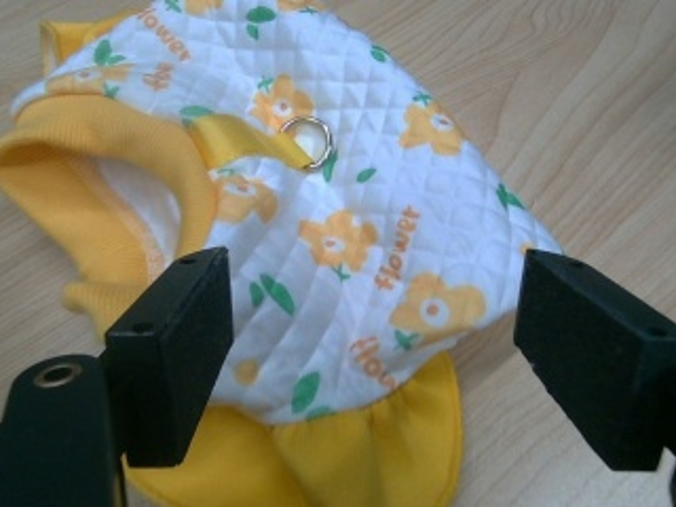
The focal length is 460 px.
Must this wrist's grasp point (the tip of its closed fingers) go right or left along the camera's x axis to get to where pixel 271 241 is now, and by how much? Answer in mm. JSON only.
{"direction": "left", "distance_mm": 29}

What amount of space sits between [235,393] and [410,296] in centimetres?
6.0

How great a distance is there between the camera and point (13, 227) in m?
0.185

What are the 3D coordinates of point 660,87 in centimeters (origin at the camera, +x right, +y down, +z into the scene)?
(15.8, -8.1, 22.5)

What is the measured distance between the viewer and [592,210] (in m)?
0.191

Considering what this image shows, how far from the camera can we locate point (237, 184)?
5.66 inches

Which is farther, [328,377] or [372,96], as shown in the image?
[372,96]

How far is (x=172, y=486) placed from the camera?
4.97 inches

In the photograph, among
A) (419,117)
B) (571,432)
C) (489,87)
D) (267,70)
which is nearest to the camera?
(571,432)

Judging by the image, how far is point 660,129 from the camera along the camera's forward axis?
0.696 feet

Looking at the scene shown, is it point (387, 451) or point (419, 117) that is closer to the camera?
point (387, 451)

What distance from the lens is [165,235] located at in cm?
17.1

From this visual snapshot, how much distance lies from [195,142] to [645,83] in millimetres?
218

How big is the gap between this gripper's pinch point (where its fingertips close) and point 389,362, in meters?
0.033

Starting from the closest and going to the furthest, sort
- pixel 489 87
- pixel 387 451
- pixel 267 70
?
1. pixel 387 451
2. pixel 267 70
3. pixel 489 87

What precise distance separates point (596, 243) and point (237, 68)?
0.168 metres

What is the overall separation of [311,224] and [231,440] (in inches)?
3.04

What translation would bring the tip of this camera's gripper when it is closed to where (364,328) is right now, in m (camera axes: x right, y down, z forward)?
(0.000, 0.016, 0.029)

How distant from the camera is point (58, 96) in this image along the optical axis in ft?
0.534

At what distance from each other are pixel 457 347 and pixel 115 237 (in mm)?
130

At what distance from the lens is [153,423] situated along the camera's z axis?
0.220 feet

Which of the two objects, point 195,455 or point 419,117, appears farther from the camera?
point 419,117

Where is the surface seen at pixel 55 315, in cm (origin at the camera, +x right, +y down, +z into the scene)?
(-10.5, 2.3, 16.7)

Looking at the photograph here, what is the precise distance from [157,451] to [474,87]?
0.698ft

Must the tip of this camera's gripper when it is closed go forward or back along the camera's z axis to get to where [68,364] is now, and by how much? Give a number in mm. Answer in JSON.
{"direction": "back", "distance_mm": 49}

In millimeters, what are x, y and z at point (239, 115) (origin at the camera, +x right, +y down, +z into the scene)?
(-39, -55, 183)

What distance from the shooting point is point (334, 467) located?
0.372 feet
